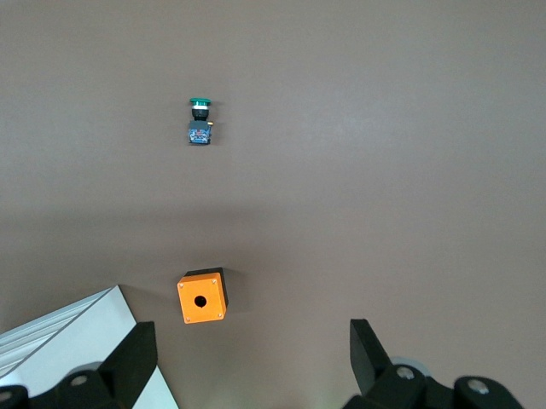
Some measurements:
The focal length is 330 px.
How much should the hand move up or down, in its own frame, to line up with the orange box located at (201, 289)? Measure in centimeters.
down by 13.6
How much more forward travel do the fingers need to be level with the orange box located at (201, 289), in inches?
16.0
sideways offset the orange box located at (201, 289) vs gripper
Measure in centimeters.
left by 11.5
